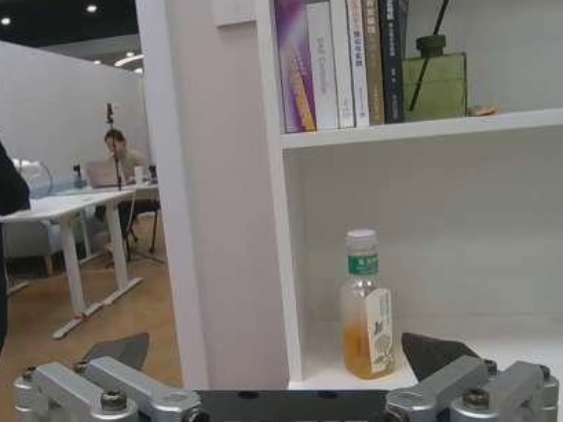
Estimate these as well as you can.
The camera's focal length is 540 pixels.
whats closer to the camera the point at (131, 168) or the point at (534, 298)
point at (534, 298)

Find the distance between the point at (98, 329) and the camera. Report lengths in metres.
3.18

Are the camera and the point at (339, 227) separated by more than 2 meters? Write 1 for yes and 0 for no.
0

Please identify which of the point at (106, 297) and the point at (483, 278) is nearest the camera.
point at (483, 278)

At what distance from the camera does the point at (77, 6) appear (metres)?
5.85

What is the Euclidean distance between the point at (483, 278) and the point at (534, 298) (metres)?
0.09

